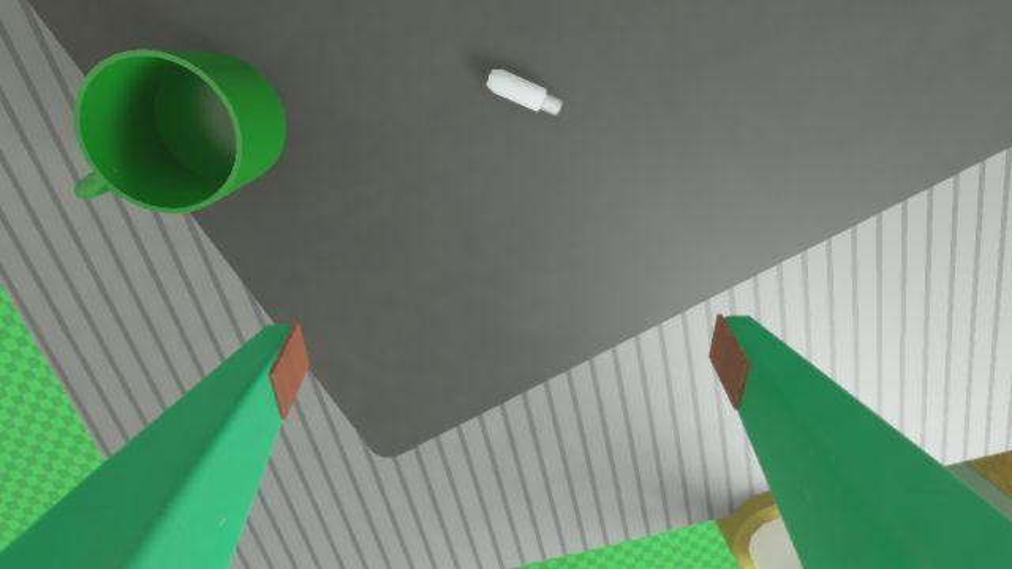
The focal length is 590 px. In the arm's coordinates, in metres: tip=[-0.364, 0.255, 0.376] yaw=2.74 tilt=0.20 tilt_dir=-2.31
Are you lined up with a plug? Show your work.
Plug: pixel (522, 92)
Where the gripper would land: (477, 157)
Error right in the picture ≈ 0.032 m
Error up in the picture ≈ 0.045 m
Picture right, in the arm's axes = (cos(yaw), sin(yaw)) = (cos(2.74), sin(2.74)) = (-0.920, 0.391)
Picture up, in the arm's axes = (-sin(yaw), cos(yaw)) = (-0.391, -0.920)
Move = error right × picture right + error up × picture up = 0.032 × (-0.920, 0.391) + 0.045 × (-0.391, -0.920) = (-0.047, -0.029) m
Target = tip + move = (-0.364, 0.255) + (-0.047, -0.029) = (-0.411, 0.226) m
Length of the move = √((-0.047)² + (-0.029)²) = 0.055 m
Lined up (within 0.02 m)? 0.055 ≥ 0.02, so no
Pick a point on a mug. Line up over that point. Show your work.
Mug: pixel (176, 128)
Where the gripper would land: (477, 157)
Error right in the picture ≈ -0.207 m
Error up in the picture ≈ 0.027 m
Picture right, in the arm's axes = (cos(yaw), sin(yaw)) = (cos(2.74), sin(2.74)) = (-0.920, 0.391)
Picture up, in the arm's axes = (-sin(yaw), cos(yaw)) = (-0.391, -0.920)
Move = error right × picture right + error up × picture up = -0.207 × (-0.920, 0.391) + 0.027 × (-0.391, -0.920) = (0.180, -0.106) m
Target = tip + move = (-0.364, 0.255) + (0.180, -0.106) = (-0.184, 0.149) m
Length of the move = √(0.180² + (-0.106)²) = 0.209 m
Lined up before the move (within 0.02 m)? 0.209 ≥ 0.02, so no
